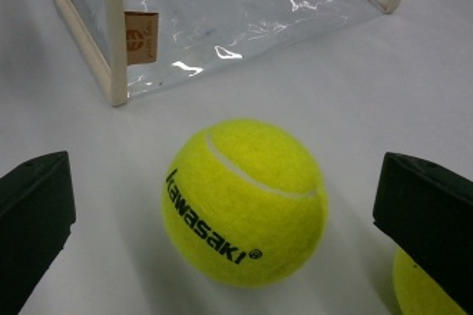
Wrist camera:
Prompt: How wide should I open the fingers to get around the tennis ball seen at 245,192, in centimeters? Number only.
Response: 6.0

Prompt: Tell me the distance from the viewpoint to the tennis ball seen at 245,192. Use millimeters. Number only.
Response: 100

